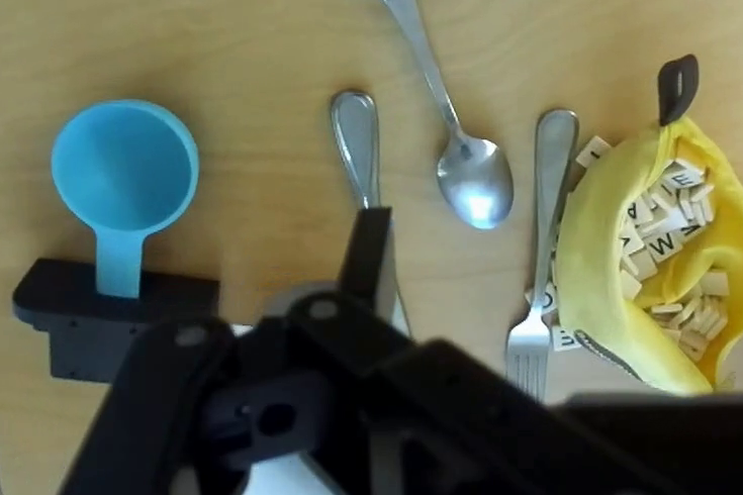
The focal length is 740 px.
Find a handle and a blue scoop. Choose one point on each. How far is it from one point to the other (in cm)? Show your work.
Handle: pixel (558, 123), depth ≈ 42.7 cm
Blue scoop: pixel (126, 169), depth ≈ 41.0 cm
Gap across the image ≈ 24.2 cm
Depth gap = 42.7 - 41.0 = 1.7 cm
Distance = sqrt(gap across the image^2 + depth gap^2) = sqrt(24.2^2 + 1.7^2) = 24.3 cm
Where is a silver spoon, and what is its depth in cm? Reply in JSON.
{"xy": [473, 171], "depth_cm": 42.8}
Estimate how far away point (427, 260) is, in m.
0.453
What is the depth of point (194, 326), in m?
0.107
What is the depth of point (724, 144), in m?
0.444
